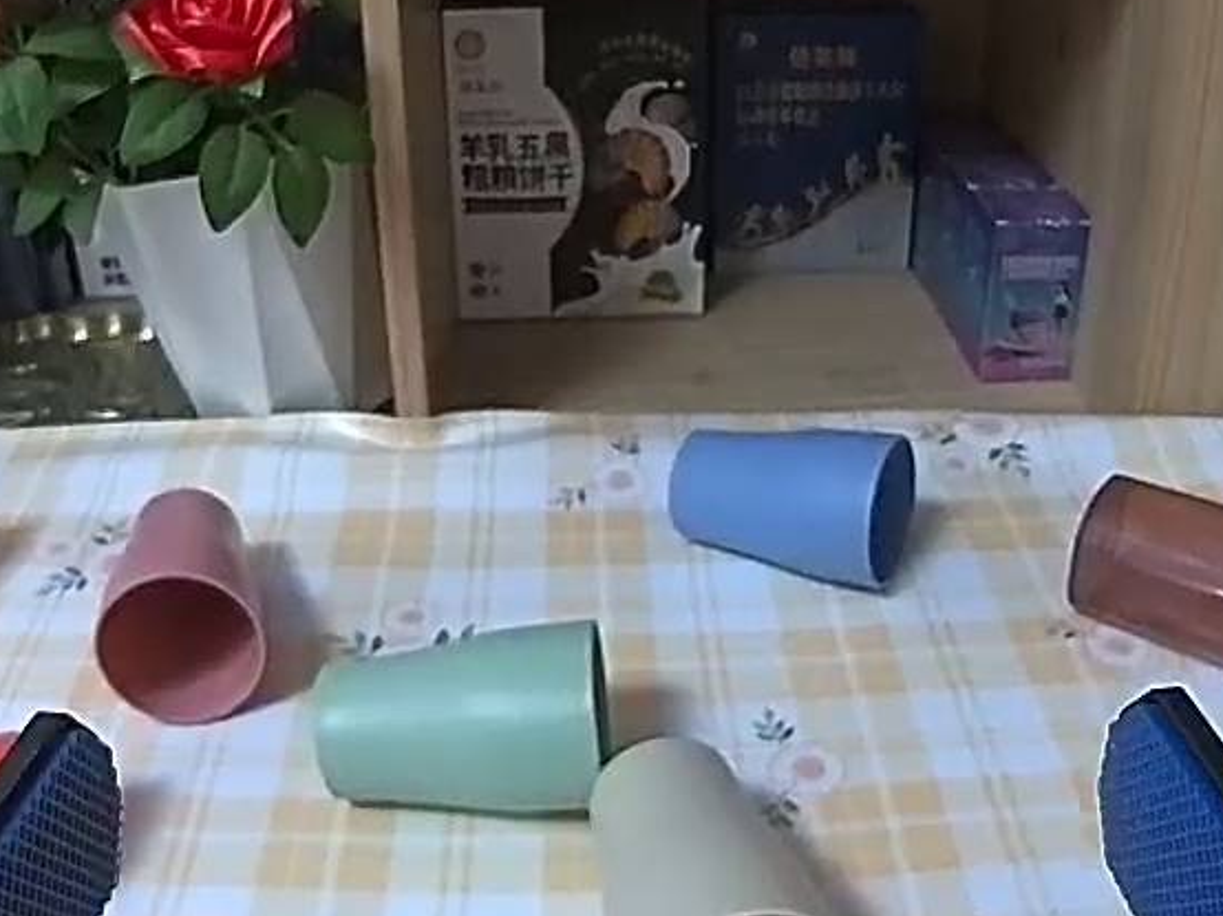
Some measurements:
**Question:** In pixel coordinates, is x of the beige cup at (711, 861) minus x of the green cup at (491, 722) positive or negative?
**Answer:** positive

**Question:** In the camera view, does sliding the beige cup at (711, 861) toward the green cup at (491, 722) mean moving it left or right?
**Answer:** left

**Question:** If the photo is cropped starting at the upper edge, would the beige cup at (711, 861) be removed before the green cup at (491, 722)?
**Answer:** no

